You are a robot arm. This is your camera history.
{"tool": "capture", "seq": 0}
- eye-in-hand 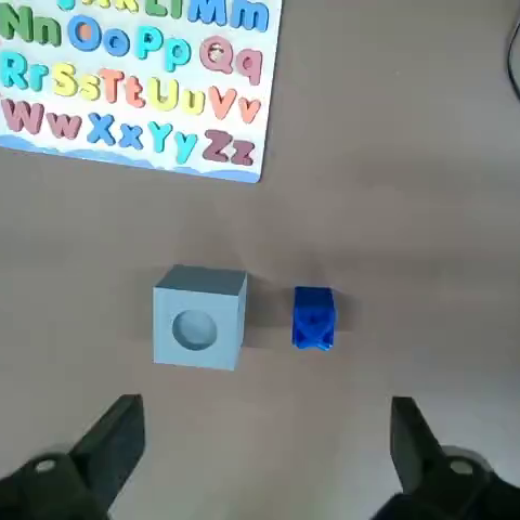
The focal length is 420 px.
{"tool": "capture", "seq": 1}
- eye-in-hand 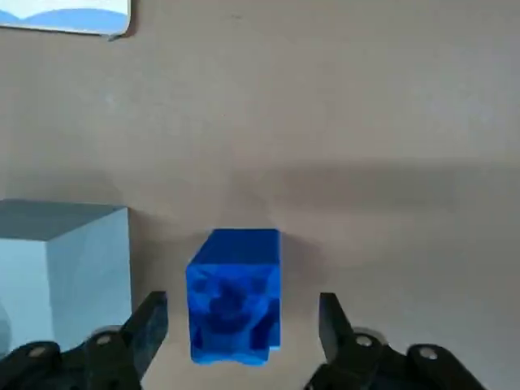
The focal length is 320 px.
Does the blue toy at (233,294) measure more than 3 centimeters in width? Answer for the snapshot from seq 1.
yes
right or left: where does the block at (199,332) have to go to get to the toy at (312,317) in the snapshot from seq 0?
right
